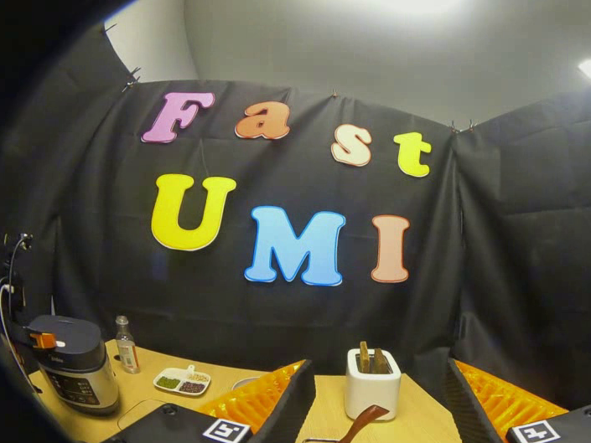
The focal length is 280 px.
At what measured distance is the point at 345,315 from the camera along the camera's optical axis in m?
0.963

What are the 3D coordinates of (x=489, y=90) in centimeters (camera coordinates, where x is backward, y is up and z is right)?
(-146.5, 124.0, 135.3)

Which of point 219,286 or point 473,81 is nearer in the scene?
point 219,286

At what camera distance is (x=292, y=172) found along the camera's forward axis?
43.92 inches

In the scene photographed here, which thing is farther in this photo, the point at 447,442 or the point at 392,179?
the point at 392,179

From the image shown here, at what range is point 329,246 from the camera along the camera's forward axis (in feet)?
3.376

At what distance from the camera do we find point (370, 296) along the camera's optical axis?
98.8 cm

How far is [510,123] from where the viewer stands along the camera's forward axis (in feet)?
2.770

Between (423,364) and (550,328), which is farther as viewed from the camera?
(423,364)

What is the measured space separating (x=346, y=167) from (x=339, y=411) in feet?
3.377

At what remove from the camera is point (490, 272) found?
0.827m

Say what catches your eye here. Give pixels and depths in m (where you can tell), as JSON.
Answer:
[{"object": "white toaster", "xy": [373, 384], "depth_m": 0.467}, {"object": "rice cooker", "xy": [75, 363]}]

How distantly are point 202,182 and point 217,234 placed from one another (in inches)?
9.72

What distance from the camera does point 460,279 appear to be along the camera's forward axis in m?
0.962

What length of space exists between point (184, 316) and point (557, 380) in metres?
1.337

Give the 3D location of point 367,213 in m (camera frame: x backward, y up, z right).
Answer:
(-1.086, 0.041, 0.294)

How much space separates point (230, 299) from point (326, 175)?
67.6cm

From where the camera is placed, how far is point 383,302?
0.984 meters
